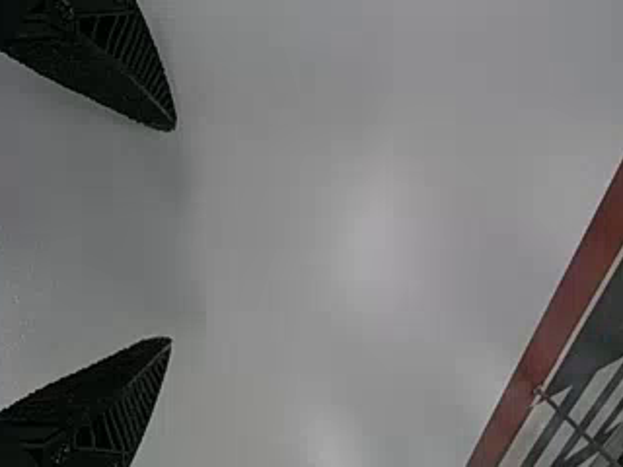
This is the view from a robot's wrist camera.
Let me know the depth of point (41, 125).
Maybe 16.4 cm.
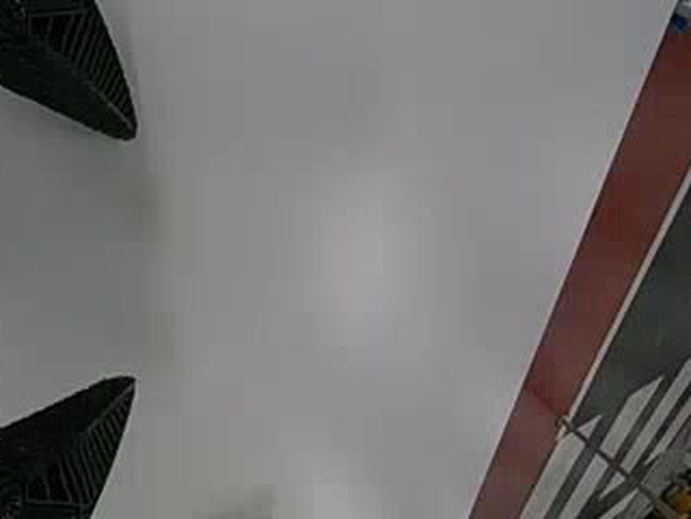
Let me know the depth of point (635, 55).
Maybe 32.6 cm.
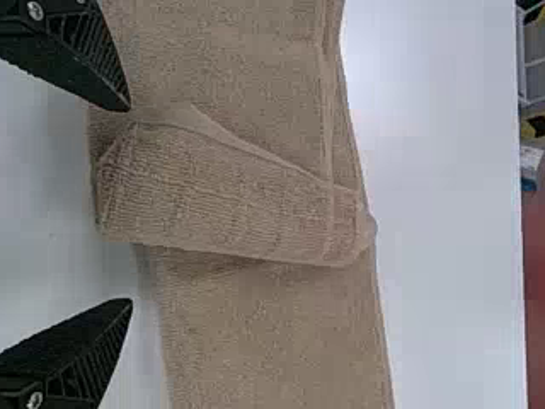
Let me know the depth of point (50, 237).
Maybe 19.7 cm.
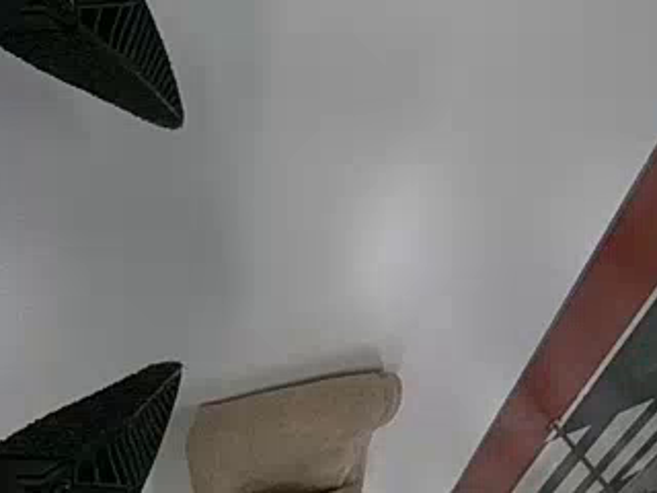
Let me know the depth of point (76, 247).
Maybe 23.7 cm.
